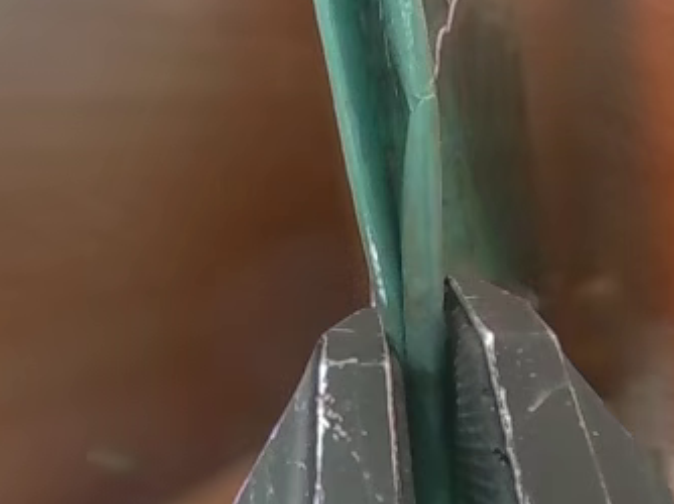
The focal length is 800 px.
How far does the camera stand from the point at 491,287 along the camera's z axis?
0.303 ft

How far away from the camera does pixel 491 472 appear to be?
0.070 metres

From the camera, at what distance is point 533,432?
0.068m

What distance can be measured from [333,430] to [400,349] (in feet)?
0.056

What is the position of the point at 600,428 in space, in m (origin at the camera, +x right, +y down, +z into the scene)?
(0.023, 0.016, 0.070)

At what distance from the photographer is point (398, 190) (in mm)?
82

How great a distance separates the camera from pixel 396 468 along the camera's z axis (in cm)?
6.6

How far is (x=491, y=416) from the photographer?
7.2 centimetres

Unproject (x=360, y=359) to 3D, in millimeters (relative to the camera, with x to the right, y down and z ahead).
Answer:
(2, 11, 77)

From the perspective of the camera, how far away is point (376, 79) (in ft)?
0.267

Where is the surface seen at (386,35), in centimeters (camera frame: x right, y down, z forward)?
(0.5, -2.2, 8.0)

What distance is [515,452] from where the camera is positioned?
0.218 feet

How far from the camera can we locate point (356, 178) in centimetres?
8.3
